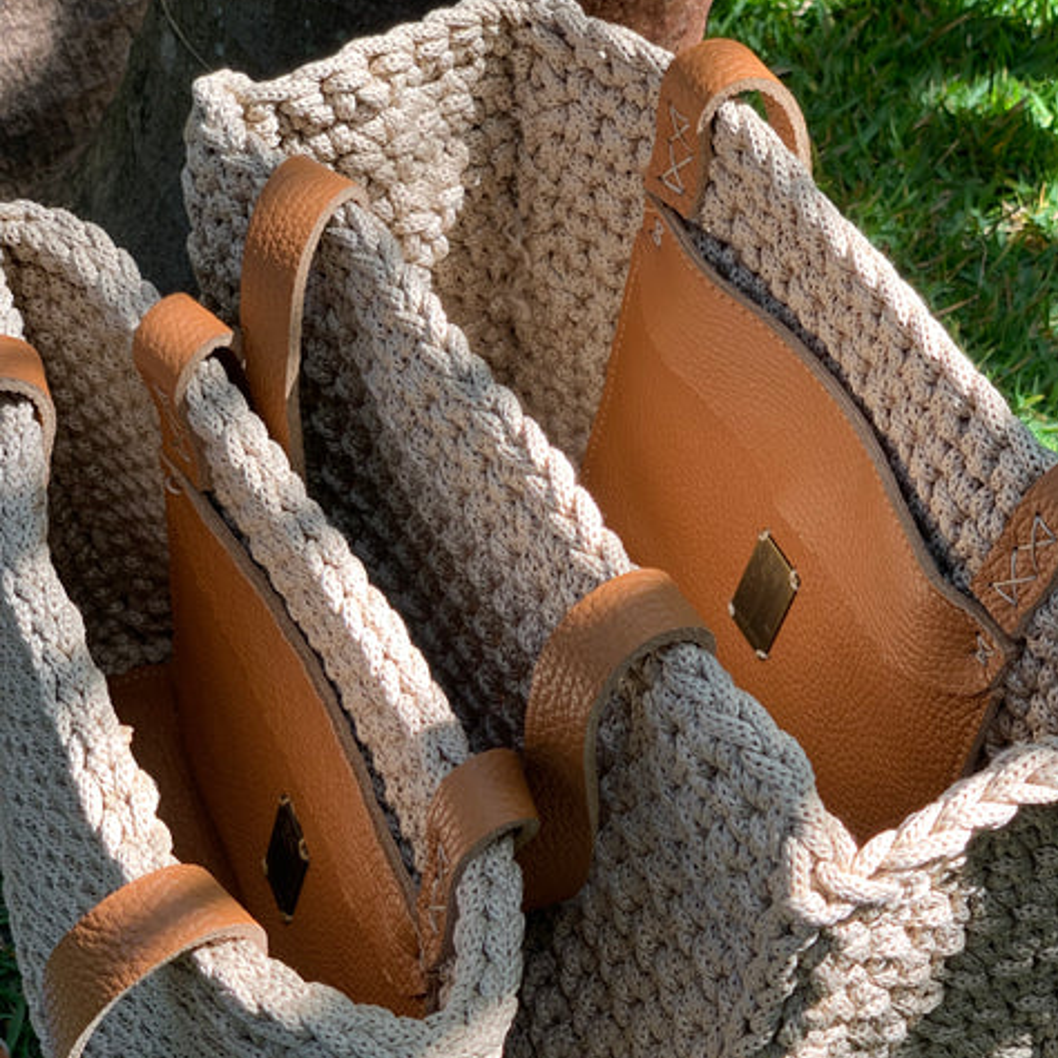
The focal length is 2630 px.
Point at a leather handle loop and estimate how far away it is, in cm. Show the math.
Location: (579, 717)
Edges: (525, 905), (637, 570)
Size in pixels = sqrt((637 - 525)^2 + (905 - 570)^2) = 353 px
True size: about 12.0 cm
Depth = focal length * true size / size in pixels = 2630 * 12.0 / 353 = 89.4 cm
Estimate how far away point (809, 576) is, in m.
1.044
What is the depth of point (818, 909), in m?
0.845
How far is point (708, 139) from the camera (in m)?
1.056
